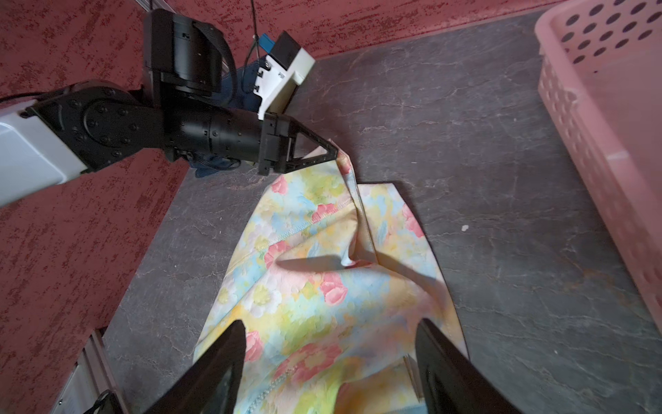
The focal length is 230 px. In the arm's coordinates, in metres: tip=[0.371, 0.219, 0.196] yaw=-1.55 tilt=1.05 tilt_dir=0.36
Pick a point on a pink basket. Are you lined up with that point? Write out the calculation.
Pink basket: pixel (601, 39)
Going straight down, the gripper lands at: (409, 337)
Gap right in the picture ≈ 0.210 m
Gap up in the picture ≈ 0.224 m
Picture right, in the arm's axes = (cos(yaw), sin(yaw)) = (cos(-1.55), sin(-1.55)) = (0.021, -1.000)
Picture up, in the arm's axes = (-sin(yaw), cos(yaw)) = (1.000, 0.021)
Move = gap right × picture right + gap up × picture up = 0.210 × (0.021, -1.000) + 0.224 × (1.000, 0.021) = (0.228, -0.205) m
Goal = tip + move = (0.371, 0.219) + (0.228, -0.205) = (0.599, 0.014) m
Distance to move = √(0.228² + (-0.205)²) = 0.307 m
Lined up (within 0.02 m)? 0.307 ≥ 0.02, so no
